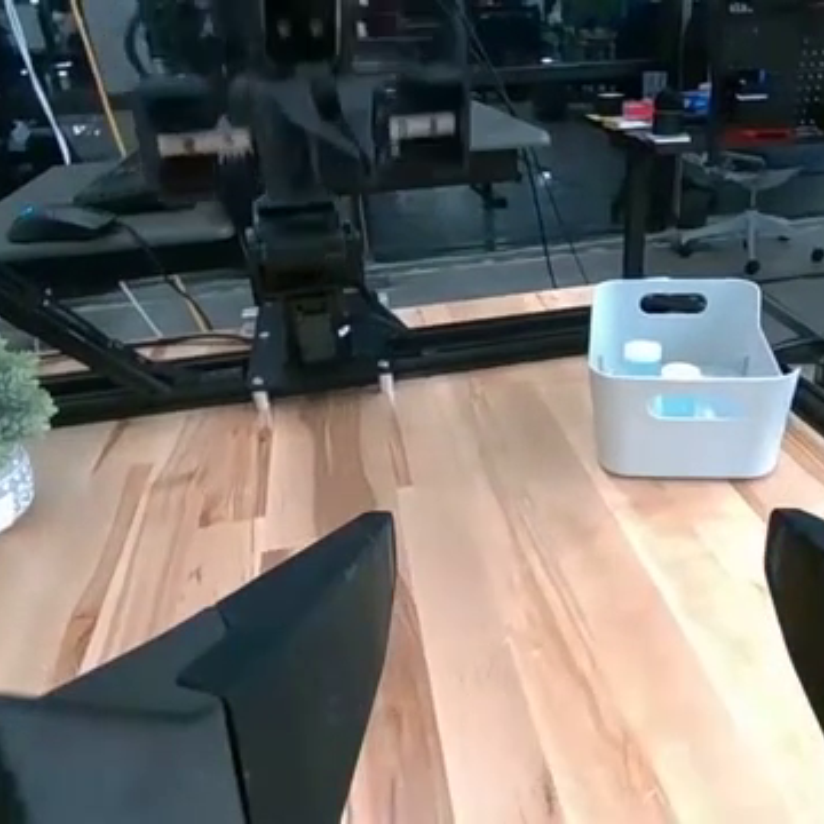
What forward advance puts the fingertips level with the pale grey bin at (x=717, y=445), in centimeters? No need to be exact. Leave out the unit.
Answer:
36
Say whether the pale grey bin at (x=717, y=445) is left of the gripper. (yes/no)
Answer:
no
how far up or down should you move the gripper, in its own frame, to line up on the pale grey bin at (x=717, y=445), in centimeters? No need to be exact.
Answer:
down by 14
